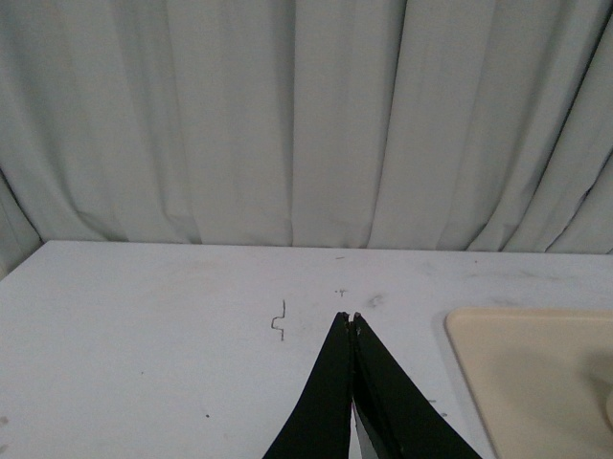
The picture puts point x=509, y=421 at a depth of 0.359 meters.
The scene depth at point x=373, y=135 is 0.487 meters.
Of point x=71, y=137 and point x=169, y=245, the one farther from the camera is point x=169, y=245.
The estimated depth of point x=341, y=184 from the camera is 0.531 meters.
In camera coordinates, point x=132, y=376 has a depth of 0.403 meters.
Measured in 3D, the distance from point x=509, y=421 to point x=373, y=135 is 0.347 meters.
